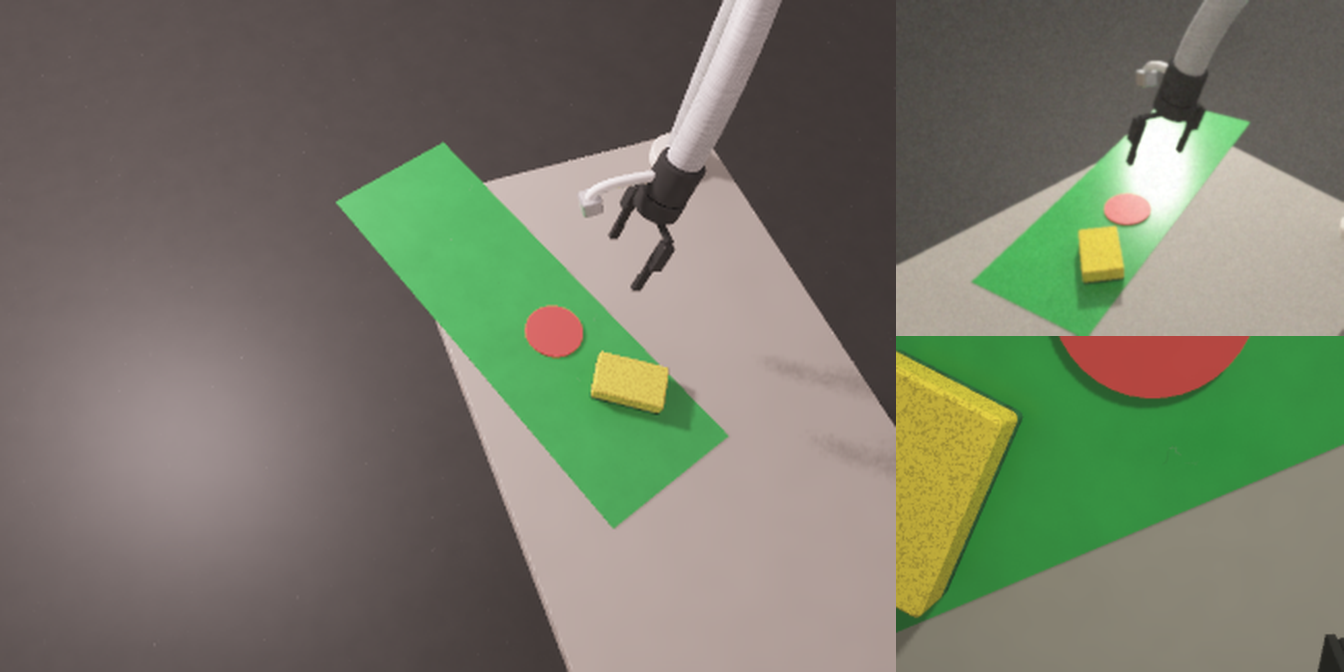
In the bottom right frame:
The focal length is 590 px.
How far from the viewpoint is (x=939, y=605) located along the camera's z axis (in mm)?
304

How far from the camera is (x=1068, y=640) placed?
0.298 metres

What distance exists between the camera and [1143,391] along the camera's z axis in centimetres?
25.3

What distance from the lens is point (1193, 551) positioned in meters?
0.274

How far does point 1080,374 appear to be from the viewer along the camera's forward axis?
26.0 cm
